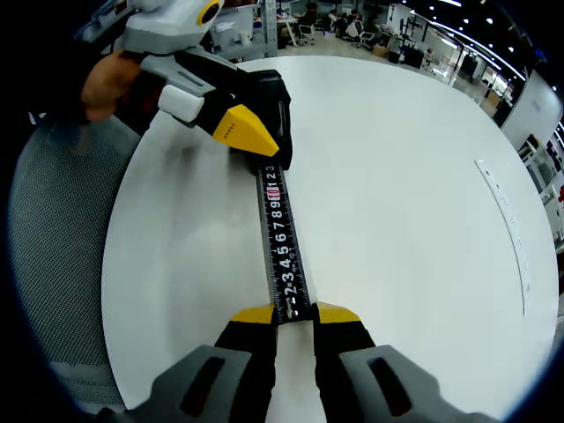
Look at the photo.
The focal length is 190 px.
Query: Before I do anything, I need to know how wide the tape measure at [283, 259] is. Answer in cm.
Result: about 2.5 centimeters
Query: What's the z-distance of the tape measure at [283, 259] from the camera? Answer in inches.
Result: about 5.0 inches
